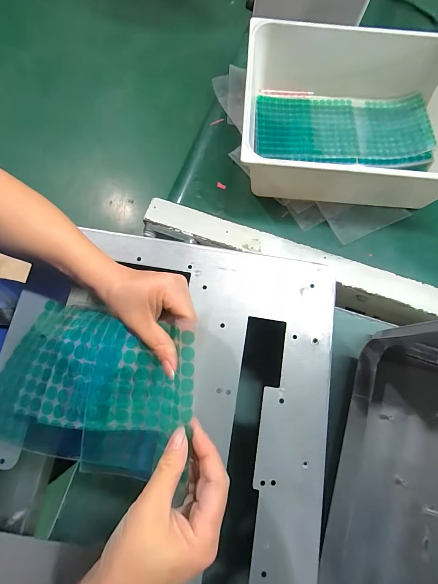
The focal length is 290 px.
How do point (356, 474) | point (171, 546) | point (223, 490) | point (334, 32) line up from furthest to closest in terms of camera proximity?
point (334, 32), point (356, 474), point (223, 490), point (171, 546)

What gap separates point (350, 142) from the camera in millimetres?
508

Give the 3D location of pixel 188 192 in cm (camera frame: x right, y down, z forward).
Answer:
(-5.2, -17.6, 50.4)

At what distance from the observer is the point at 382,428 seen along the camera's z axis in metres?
0.419

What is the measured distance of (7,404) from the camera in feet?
0.924

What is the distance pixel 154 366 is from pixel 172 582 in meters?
0.136

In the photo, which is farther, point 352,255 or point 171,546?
point 352,255

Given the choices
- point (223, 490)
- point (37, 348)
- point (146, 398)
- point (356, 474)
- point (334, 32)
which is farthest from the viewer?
point (334, 32)

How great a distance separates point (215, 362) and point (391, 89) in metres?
0.594

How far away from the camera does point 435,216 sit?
48.6cm

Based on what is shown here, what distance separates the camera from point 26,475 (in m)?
0.410

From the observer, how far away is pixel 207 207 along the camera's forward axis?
1.619 feet

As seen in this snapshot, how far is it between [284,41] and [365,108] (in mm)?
193

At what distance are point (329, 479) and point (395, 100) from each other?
655mm

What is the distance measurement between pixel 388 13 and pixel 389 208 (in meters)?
0.563

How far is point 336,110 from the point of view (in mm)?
517

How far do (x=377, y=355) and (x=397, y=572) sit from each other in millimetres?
273

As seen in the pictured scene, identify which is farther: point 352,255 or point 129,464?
point 352,255

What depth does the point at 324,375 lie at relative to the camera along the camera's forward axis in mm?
308

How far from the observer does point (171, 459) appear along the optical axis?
0.753 ft

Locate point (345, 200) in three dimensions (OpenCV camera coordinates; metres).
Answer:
(0.217, -0.159, 0.479)

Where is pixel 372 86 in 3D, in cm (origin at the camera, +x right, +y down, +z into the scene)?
(29.1, -38.7, 51.0)

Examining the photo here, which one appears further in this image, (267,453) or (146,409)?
(267,453)
